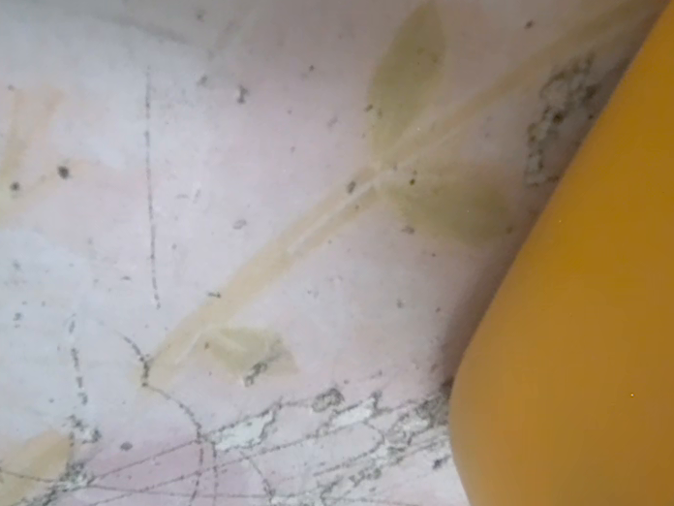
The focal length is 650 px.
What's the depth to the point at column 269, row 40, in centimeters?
10.3
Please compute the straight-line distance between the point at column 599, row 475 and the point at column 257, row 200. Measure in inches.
2.6
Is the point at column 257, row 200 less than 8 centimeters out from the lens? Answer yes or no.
no
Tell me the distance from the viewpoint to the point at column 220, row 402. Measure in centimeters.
13.8
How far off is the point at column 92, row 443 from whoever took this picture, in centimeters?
13.5
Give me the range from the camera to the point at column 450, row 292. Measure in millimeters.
139
